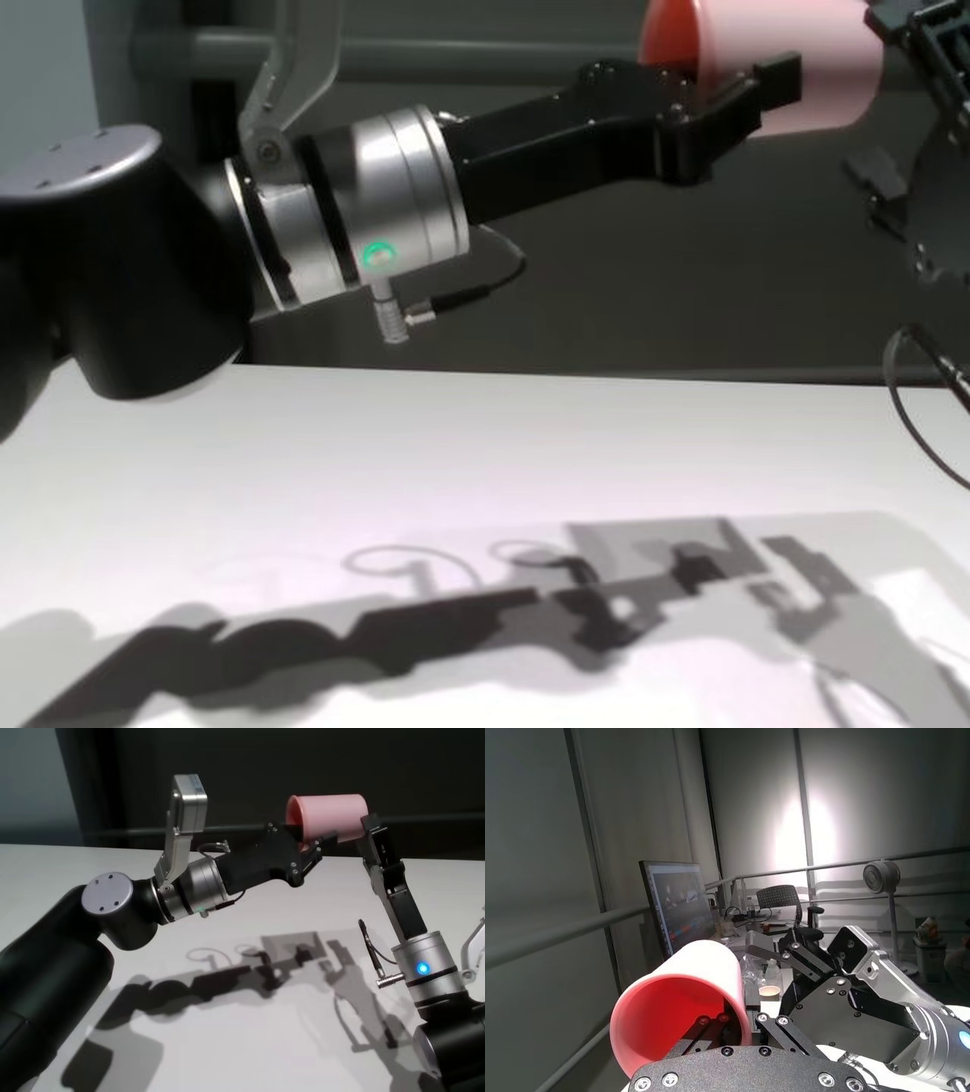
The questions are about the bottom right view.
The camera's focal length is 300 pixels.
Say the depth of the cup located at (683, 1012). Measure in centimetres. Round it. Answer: About 20 centimetres
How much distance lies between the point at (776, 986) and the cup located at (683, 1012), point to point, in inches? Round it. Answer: About 36 inches
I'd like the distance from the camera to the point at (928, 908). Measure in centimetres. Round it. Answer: About 270 centimetres
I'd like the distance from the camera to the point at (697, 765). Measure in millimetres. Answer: About 2924 millimetres
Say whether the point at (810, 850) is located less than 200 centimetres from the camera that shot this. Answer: No
